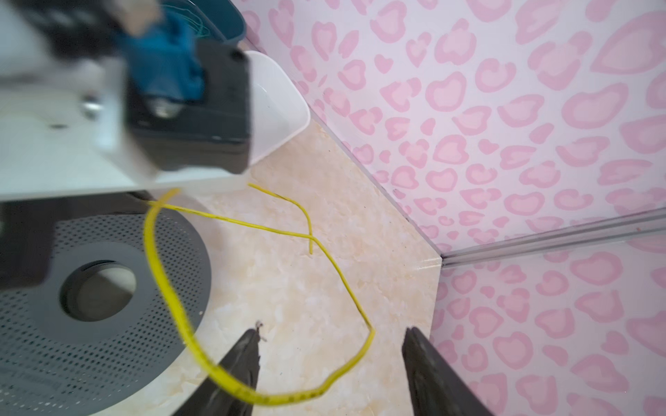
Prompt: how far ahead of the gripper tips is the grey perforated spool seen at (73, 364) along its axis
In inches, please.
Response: Around 2.6in.

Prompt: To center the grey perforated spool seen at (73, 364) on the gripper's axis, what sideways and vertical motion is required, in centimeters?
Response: Left by 22.6cm and down by 11.9cm.

